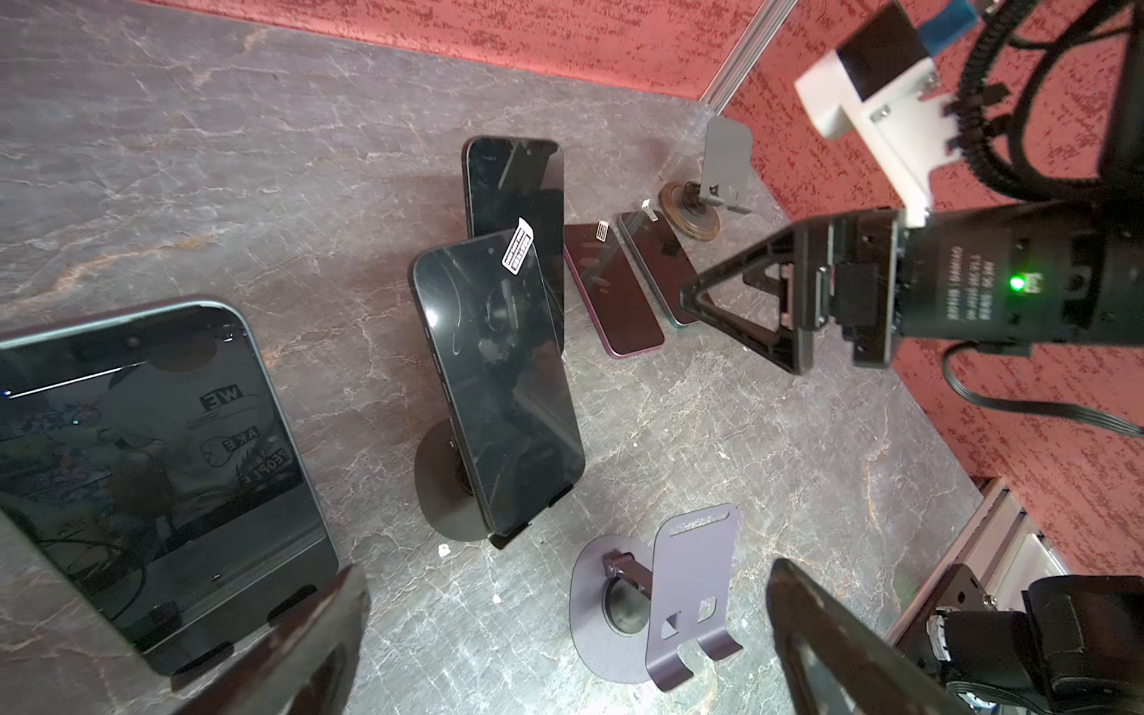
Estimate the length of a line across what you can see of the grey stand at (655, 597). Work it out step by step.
Physical size ~ 10.1 cm
Endpoints: (570, 598), (727, 597)
Apparent size = sqrt((727 - 570)**2 + (598 - 597)**2) = 157 px
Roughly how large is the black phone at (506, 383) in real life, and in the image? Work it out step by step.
Physical size ~ 14.4 cm
Endpoints: (465, 242), (543, 509)
Apparent size = sqrt((543 - 465)**2 + (509 - 242)**2) = 278 px
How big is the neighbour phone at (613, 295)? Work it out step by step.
Physical size ~ 14.5 cm
Endpoints: (581, 224), (639, 353)
Apparent size = sqrt((639 - 581)**2 + (353 - 224)**2) = 141 px
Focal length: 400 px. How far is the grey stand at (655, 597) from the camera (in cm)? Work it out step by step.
Distance from the camera = focal length * physical size / apparent size = 400 * 10.1 / 157 = 25.7 cm
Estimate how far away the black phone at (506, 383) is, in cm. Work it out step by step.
Distance from the camera = focal length * physical size / apparent size = 400 * 14.4 / 278 = 20.7 cm
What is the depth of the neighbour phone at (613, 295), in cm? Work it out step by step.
Distance from the camera = focal length * physical size / apparent size = 400 * 14.5 / 141 = 41.1 cm
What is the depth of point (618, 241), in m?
0.44
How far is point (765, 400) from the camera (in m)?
0.44
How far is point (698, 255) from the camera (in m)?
0.51
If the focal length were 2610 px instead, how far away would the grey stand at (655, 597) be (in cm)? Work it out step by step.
Distance from the camera = focal length * physical size / apparent size = 2610 * 10.1 / 157 = 167.9 cm
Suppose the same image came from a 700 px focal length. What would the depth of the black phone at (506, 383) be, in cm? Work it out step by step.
Distance from the camera = focal length * physical size / apparent size = 700 * 14.4 / 278 = 36.3 cm
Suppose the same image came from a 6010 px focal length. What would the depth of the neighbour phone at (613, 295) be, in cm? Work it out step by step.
Distance from the camera = focal length * physical size / apparent size = 6010 * 14.5 / 141 = 618.0 cm
